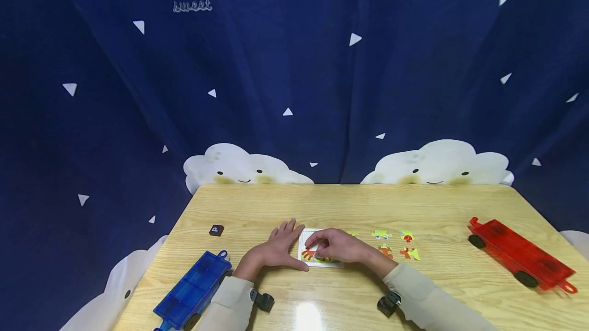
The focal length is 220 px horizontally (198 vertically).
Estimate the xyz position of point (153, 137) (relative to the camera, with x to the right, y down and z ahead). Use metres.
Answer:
(-0.367, -0.081, 0.585)

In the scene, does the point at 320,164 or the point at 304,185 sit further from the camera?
the point at 304,185

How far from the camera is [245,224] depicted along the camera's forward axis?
2.057ft

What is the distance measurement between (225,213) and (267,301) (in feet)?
1.022

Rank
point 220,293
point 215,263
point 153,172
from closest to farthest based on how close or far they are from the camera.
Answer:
1. point 220,293
2. point 215,263
3. point 153,172

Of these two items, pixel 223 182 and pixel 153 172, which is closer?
pixel 153 172

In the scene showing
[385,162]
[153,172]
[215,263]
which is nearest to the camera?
[215,263]

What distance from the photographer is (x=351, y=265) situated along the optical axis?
507mm

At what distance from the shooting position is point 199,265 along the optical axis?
0.496 metres

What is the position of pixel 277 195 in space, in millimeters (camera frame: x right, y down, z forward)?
(-46, 110, 708)

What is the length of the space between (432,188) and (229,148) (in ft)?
2.061

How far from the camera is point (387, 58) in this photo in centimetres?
42.3

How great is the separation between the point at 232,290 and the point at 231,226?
0.238 meters

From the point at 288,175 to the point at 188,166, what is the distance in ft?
1.052

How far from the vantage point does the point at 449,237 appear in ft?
1.773

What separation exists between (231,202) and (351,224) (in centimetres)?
37.6

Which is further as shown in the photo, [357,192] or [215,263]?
[357,192]

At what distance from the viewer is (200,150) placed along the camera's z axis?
0.650 m

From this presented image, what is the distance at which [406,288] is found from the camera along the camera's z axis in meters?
0.373

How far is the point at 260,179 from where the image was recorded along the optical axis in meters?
0.742

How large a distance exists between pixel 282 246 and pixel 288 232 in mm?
82

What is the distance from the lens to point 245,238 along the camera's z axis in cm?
58.6

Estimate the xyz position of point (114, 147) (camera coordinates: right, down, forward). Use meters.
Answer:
(-0.364, -0.040, 0.451)
